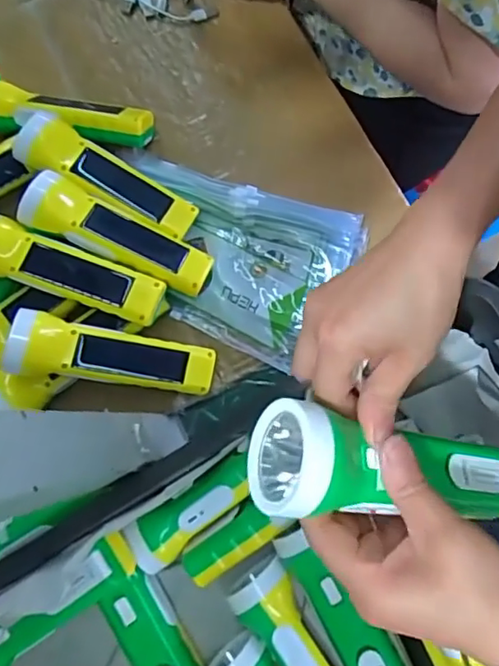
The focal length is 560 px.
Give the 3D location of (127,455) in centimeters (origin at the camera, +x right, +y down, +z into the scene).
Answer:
(-7.9, 7.8, 41.0)

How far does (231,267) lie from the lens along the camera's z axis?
552 mm

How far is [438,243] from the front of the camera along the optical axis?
261 mm

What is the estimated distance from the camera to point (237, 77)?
58.8 centimetres

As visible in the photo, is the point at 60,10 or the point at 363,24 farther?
the point at 60,10

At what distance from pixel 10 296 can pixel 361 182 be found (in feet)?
1.178

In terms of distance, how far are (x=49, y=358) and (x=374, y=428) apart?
0.306 m

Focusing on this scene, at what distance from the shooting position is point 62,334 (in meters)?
0.499

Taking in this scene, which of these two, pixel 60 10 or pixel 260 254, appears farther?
pixel 60 10

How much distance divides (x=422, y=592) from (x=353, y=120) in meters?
0.471

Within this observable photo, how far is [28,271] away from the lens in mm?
511

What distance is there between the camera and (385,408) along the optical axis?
0.284 metres

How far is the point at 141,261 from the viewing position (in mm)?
516

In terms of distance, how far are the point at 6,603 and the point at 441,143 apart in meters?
0.634

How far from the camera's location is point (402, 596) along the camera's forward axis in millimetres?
267

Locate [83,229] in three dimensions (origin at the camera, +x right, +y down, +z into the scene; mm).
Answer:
(-142, -94, 507)

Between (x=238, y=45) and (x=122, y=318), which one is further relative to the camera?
(x=238, y=45)

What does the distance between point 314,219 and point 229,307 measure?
118mm

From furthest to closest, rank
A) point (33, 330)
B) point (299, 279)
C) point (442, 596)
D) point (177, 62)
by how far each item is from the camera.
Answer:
point (177, 62) → point (299, 279) → point (33, 330) → point (442, 596)

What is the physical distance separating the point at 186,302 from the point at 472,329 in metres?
0.269

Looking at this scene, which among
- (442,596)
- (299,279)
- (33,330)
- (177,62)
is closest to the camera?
(442,596)

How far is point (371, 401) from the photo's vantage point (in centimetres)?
28.9

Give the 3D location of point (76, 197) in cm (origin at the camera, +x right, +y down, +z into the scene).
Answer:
(-15.3, -12.5, 51.8)
